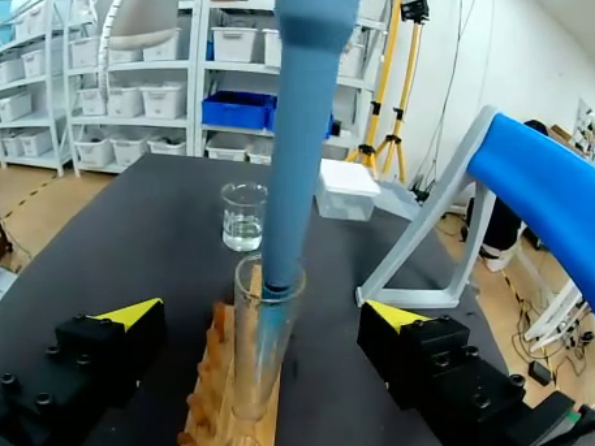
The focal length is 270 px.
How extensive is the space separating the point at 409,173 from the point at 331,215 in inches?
88.88

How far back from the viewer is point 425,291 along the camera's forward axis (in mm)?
355

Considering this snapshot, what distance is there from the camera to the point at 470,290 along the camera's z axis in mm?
383

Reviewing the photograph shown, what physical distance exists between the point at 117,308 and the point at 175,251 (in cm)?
12.4

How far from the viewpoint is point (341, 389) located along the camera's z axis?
240 millimetres

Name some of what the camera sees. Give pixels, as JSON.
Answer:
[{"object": "test tube", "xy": [262, 345]}]

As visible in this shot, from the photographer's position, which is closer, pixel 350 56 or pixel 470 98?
pixel 350 56

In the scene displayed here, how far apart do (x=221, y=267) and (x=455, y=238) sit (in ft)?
7.324

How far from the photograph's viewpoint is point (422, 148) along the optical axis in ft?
7.612

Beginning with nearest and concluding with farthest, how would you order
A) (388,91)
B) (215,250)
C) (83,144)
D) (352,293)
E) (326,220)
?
(352,293), (215,250), (326,220), (83,144), (388,91)

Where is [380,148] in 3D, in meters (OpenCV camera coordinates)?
(0.621, -0.533, 1.907)

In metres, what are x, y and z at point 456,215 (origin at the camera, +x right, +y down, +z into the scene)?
(1.601, -0.056, 2.430)

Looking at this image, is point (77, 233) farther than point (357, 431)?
Yes

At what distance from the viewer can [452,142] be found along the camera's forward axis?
7.469 ft

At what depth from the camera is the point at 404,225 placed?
52.4 centimetres

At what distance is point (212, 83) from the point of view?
6.177 ft

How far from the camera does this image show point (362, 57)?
180.4 cm

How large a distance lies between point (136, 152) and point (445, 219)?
272.1 cm
